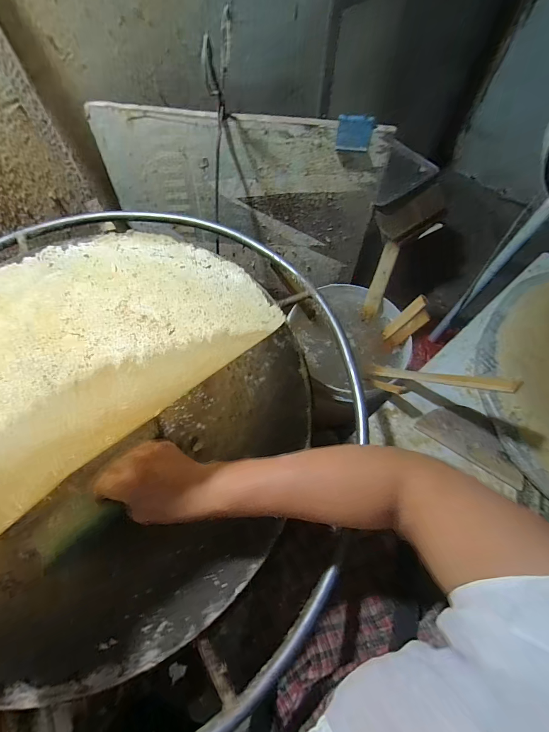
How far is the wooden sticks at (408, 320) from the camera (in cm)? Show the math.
Edge pixels: (383, 340), (427, 301)
True size ≈ 13.4 cm
Apparent size = √((427 − 383)² + (340 − 301)²) = 59 px
Focal length ≈ 330 px
Distance from the camera = focal length × true size / apparent size = 330 × 13.4 / 59 = 74.9 cm
